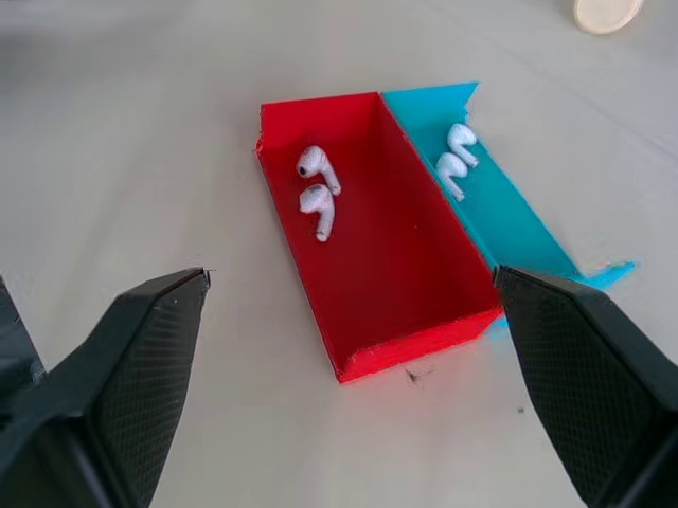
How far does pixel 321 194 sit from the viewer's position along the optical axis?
0.865ft

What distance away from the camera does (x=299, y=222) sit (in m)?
0.268

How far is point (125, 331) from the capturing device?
66 millimetres

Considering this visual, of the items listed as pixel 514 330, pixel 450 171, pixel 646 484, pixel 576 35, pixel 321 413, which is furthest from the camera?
pixel 576 35

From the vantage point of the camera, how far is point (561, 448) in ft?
0.248

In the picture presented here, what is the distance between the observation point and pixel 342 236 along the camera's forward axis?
26.7cm

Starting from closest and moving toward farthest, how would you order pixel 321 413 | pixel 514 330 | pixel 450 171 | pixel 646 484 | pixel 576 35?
pixel 646 484 → pixel 514 330 → pixel 321 413 → pixel 450 171 → pixel 576 35

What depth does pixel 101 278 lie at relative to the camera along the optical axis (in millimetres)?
232

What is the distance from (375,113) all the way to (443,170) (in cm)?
6.4

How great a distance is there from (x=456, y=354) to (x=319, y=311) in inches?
3.06

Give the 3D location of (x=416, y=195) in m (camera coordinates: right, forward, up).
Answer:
(0.054, 0.270, 0.038)

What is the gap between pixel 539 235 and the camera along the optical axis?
276 mm

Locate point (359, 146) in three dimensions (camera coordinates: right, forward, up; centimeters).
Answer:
(2.0, 31.6, 8.1)

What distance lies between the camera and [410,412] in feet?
0.678

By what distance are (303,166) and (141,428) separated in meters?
0.233

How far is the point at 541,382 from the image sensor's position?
0.268ft

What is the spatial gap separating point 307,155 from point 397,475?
0.197 meters

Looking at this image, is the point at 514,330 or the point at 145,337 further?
the point at 514,330

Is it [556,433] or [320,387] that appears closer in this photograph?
[556,433]

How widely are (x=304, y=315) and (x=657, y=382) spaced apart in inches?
7.18

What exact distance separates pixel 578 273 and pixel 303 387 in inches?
7.28

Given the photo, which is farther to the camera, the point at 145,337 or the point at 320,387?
the point at 320,387

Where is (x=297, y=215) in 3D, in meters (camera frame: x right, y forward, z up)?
(-0.024, 0.272, 0.025)
